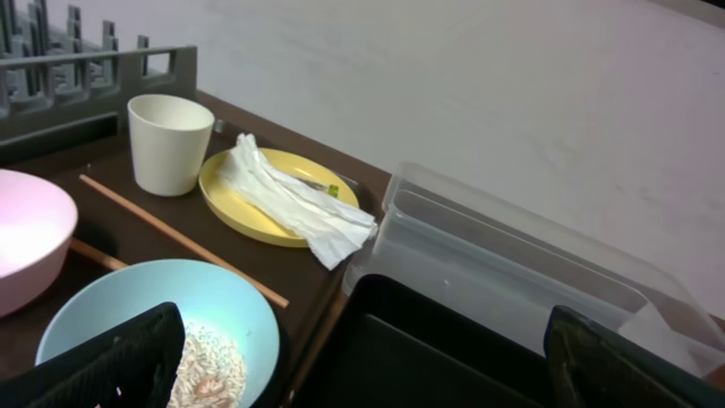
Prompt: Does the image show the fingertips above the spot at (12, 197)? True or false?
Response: False.

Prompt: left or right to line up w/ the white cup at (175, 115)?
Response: Easy: left.

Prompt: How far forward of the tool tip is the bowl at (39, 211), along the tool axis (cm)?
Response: Something like 16.5 centimeters.

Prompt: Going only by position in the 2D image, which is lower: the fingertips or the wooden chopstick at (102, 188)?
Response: In the 2D image, the fingertips appear lower than the wooden chopstick at (102, 188).

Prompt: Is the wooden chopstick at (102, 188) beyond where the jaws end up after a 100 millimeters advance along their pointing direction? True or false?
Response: true

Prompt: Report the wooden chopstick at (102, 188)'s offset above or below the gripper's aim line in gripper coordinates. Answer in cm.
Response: The gripper's vertical error to the wooden chopstick at (102, 188), expressed in its own frame, is 6.2 centimeters down.

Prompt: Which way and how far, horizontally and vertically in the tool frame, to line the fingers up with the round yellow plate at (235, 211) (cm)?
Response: You'd move 13.5 centimeters to the left and 10.0 centimeters down.

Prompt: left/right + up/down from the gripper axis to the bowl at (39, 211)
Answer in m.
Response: In the gripper frame, pointing the fingers straight at the bowl at (39, 211) calls for a shift of 0.234 meters to the left and 0.045 meters down.

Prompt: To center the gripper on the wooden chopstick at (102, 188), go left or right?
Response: Left, that's it.

